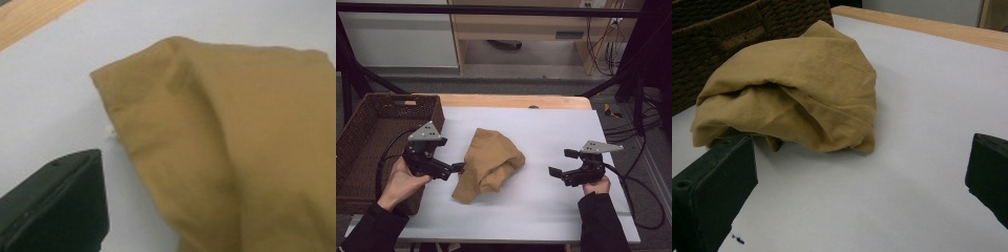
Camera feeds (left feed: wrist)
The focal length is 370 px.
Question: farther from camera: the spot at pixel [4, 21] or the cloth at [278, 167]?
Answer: The spot at pixel [4, 21].

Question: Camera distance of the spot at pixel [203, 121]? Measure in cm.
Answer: Roughly 23.4 cm.

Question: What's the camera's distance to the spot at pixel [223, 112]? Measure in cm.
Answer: Roughly 20.6 cm.

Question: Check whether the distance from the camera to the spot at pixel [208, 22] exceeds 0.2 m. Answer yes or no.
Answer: Yes.

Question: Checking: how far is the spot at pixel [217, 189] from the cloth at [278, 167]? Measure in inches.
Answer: Roughly 1.6 in.

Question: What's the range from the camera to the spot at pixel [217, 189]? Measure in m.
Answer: Roughly 0.211 m.

